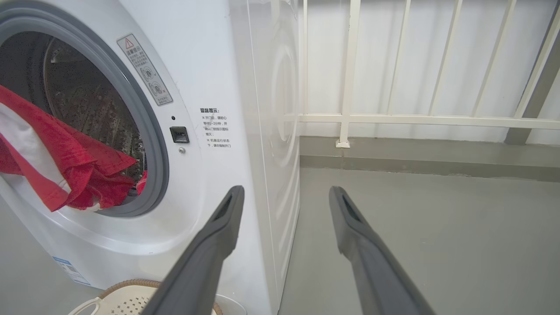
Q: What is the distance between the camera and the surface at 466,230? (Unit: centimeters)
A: about 73.2cm
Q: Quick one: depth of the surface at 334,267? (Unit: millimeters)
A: about 643mm
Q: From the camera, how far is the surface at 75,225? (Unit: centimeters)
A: about 45.1cm
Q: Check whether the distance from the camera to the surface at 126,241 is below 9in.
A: no
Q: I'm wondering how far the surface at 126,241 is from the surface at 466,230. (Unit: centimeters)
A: about 102.3cm
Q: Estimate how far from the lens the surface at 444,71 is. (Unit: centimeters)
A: about 95.6cm
